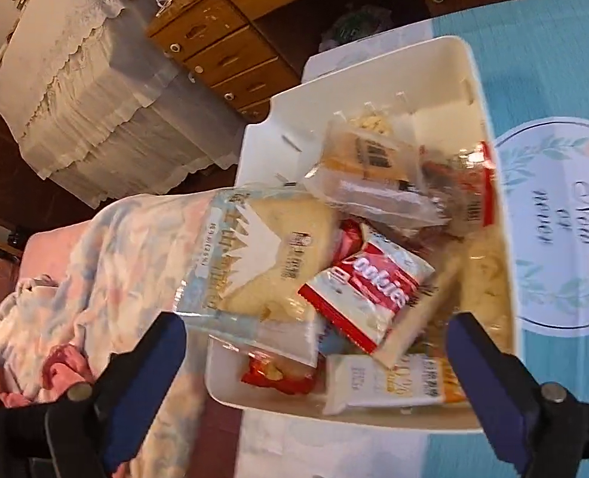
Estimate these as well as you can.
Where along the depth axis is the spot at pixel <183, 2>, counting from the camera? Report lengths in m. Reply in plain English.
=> The estimated depth of the spot at pixel <183, 2> from the camera is 0.915 m.
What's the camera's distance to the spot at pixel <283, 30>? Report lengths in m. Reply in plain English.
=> Along the camera's viewing axis, the spot at pixel <283, 30> is 1.067 m out.
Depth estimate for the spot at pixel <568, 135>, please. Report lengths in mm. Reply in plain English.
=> The spot at pixel <568, 135> appears at a camera distance of 260 mm.
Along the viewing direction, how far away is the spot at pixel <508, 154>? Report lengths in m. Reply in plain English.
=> In this image, the depth of the spot at pixel <508, 154> is roughly 0.294 m.
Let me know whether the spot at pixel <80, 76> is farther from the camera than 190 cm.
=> no
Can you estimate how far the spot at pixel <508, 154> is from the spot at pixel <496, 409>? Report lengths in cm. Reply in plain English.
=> From the spot at pixel <496, 409> to the spot at pixel <508, 154> it is 29.2 cm.
